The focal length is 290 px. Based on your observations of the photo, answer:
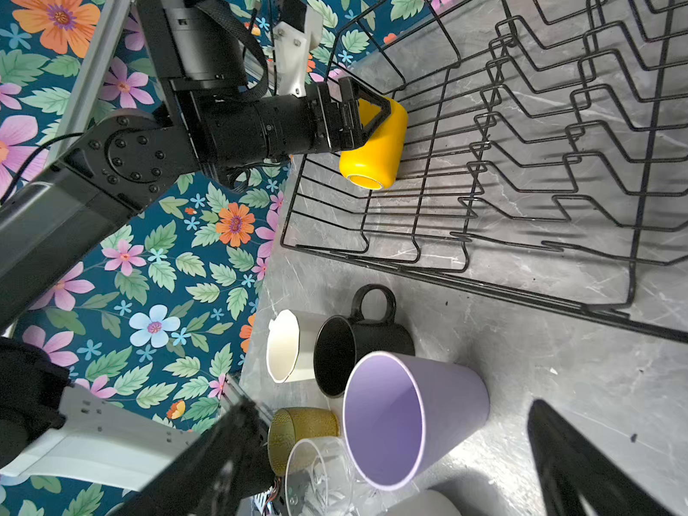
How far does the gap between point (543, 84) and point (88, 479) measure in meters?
0.619

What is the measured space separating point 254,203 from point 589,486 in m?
0.838

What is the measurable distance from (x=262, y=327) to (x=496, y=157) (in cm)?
59.3

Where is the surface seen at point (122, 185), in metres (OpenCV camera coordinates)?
(-0.171, -0.055, 0.256)

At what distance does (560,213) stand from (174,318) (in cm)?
78.4

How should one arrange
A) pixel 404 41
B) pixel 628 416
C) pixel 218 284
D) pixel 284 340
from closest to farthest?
1. pixel 628 416
2. pixel 284 340
3. pixel 404 41
4. pixel 218 284

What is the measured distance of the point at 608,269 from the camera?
214 millimetres

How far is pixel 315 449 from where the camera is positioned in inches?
14.61

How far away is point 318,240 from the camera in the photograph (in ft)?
1.947

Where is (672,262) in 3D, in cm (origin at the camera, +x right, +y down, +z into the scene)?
(24.7, 0.4, 18.2)

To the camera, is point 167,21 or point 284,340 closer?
point 167,21

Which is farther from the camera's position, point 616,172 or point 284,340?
point 284,340

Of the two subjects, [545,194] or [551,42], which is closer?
[545,194]

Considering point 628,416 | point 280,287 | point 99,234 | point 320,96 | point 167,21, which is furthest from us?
point 280,287

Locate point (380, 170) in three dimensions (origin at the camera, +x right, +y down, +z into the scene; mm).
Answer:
(49, -104, 360)

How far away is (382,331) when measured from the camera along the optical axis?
0.338 meters

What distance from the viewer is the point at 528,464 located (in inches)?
9.38

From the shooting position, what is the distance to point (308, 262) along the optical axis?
0.606 meters

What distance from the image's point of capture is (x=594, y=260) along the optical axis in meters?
0.223

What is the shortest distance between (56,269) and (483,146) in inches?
16.15

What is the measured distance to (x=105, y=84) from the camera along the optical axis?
25.30 inches

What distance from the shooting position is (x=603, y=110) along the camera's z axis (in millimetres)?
234

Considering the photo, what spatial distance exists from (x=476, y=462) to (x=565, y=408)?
0.103 m
